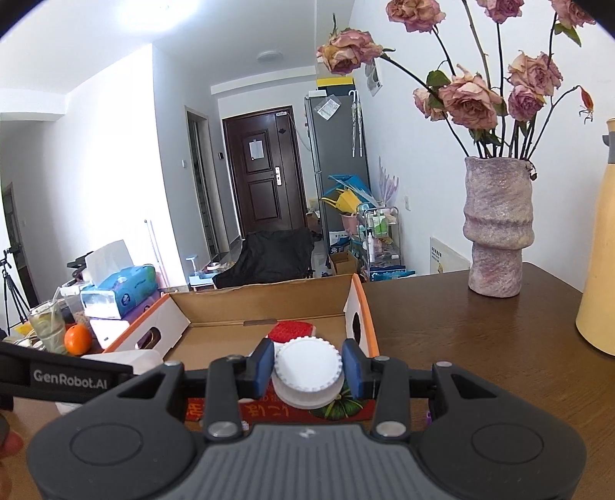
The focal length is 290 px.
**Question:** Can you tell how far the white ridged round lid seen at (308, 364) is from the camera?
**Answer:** I'd say 12 centimetres.

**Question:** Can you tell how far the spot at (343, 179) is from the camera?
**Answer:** I'd say 249 centimetres.

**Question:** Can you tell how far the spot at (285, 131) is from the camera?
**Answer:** I'd say 416 centimetres.

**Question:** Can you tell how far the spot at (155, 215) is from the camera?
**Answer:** I'd say 246 centimetres.

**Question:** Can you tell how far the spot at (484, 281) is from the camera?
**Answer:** I'd say 43 centimetres.

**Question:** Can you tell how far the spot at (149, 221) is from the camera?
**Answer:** I'd say 246 centimetres.

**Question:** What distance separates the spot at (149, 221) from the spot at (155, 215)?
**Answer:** Estimated: 9 centimetres.

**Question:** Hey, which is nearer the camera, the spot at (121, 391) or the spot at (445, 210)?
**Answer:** The spot at (121, 391).

